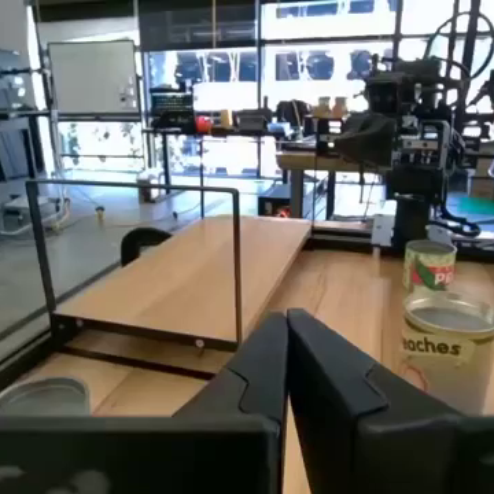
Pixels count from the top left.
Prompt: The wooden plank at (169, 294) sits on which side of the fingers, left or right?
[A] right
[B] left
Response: B

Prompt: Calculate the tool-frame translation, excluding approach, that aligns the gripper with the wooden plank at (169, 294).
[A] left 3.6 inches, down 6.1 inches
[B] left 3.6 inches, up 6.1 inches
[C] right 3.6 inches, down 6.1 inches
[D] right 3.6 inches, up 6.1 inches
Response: A

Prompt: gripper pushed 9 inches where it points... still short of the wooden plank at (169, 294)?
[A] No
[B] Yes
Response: B

